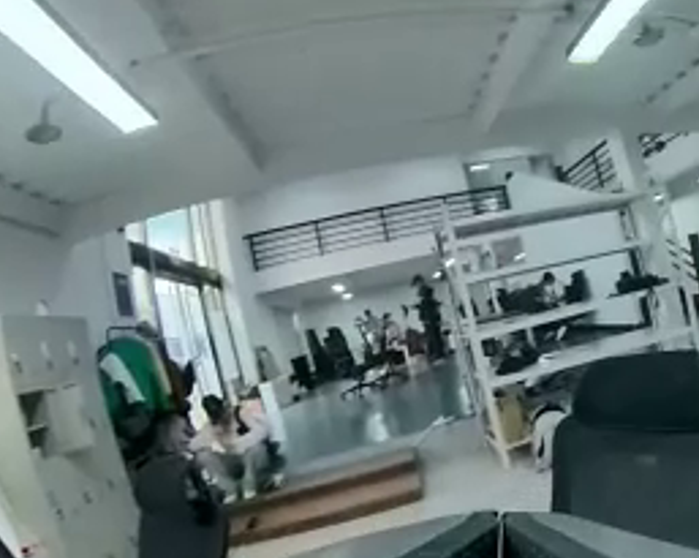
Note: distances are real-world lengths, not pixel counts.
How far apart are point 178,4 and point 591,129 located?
343.5 centimetres

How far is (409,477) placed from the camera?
288.2 cm

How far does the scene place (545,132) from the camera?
346.8cm

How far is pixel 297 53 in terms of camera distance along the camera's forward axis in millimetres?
2460

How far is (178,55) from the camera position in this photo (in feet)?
6.643

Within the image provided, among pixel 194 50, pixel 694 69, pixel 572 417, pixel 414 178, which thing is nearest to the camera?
pixel 572 417

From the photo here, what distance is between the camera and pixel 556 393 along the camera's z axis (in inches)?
111.71

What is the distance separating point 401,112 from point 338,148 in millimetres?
631

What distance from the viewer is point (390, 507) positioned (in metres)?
2.684

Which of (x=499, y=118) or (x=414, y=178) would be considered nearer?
(x=499, y=118)

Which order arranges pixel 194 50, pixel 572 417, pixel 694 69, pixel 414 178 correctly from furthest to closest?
pixel 414 178
pixel 694 69
pixel 194 50
pixel 572 417

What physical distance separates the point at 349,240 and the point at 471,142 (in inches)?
101.29

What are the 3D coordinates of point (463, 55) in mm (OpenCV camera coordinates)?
(698, -1561, 2637)

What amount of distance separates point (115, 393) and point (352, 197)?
12.049 feet

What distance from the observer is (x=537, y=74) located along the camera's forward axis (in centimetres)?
287.7

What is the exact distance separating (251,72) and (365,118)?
1.121 m

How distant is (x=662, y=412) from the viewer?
0.649 metres

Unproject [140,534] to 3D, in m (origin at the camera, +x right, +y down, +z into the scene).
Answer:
(-0.724, 0.782, 1.220)

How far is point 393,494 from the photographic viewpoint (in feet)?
8.944

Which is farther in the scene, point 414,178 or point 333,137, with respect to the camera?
point 414,178

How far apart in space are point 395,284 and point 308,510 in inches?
143.42

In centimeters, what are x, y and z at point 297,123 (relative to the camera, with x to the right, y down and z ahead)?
(-44.0, -121.2, 332.3)

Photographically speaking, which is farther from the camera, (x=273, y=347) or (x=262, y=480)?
(x=273, y=347)
